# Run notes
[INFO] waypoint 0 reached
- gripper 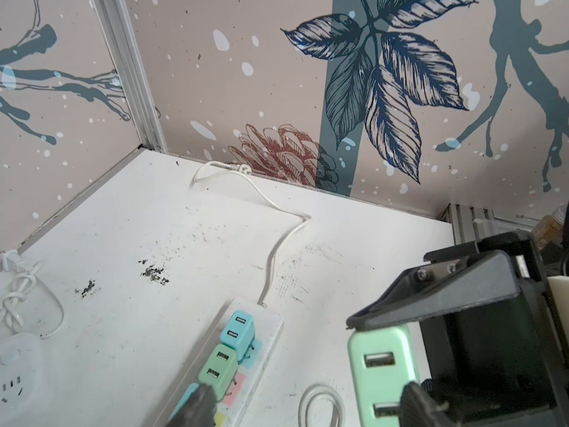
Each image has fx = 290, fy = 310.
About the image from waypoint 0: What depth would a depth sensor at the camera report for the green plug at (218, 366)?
30.4 centimetres
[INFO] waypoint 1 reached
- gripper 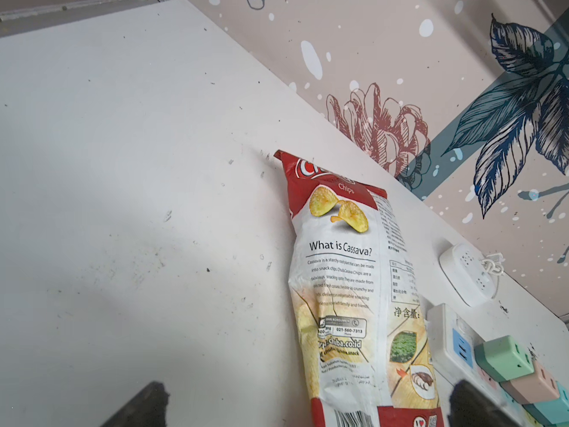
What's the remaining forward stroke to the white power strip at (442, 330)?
20.3 centimetres
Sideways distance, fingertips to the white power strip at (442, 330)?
Right by 17.0 centimetres
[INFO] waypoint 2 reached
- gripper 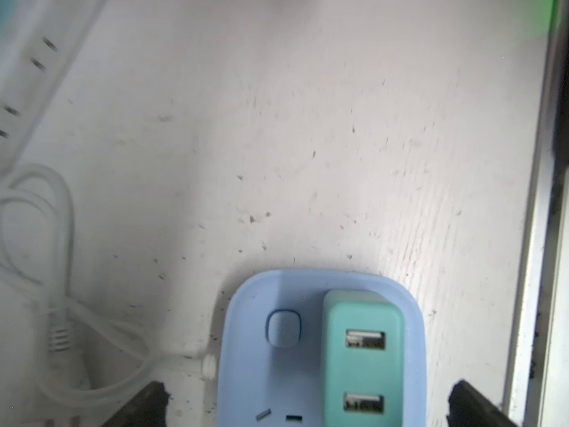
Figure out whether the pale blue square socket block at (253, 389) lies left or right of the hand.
Left
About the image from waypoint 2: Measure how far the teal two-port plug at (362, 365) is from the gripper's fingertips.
2.2 centimetres
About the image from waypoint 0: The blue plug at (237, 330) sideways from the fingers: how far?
Left by 7.6 centimetres
